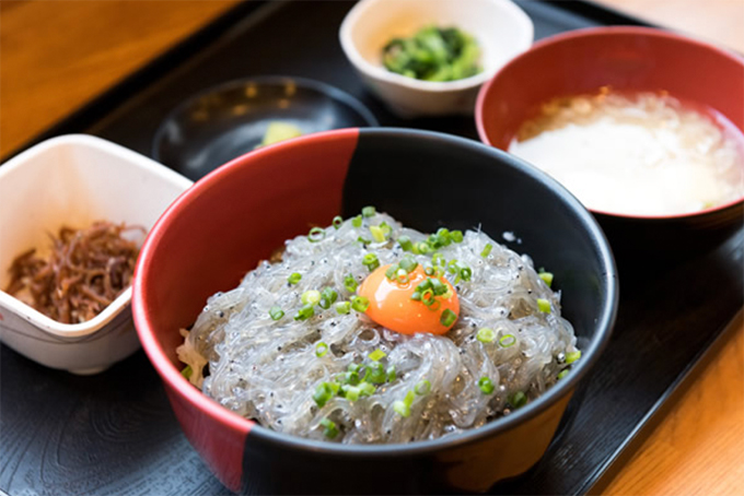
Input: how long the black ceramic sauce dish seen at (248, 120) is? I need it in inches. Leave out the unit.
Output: 4
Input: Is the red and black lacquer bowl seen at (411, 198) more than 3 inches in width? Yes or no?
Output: Yes
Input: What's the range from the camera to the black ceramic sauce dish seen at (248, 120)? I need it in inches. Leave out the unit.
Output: 23
